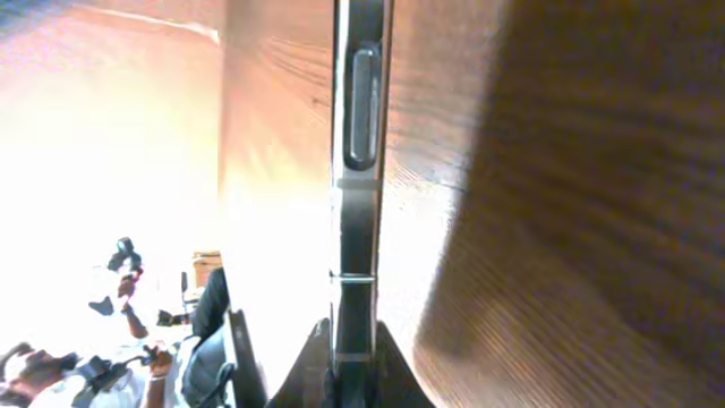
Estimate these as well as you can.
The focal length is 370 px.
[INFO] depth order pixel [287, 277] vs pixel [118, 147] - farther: pixel [118, 147]
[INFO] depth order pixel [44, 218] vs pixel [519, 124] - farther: pixel [44, 218]
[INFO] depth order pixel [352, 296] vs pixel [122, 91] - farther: pixel [122, 91]
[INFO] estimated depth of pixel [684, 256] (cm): 7
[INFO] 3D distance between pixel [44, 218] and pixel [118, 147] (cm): 19
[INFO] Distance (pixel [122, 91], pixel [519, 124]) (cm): 70
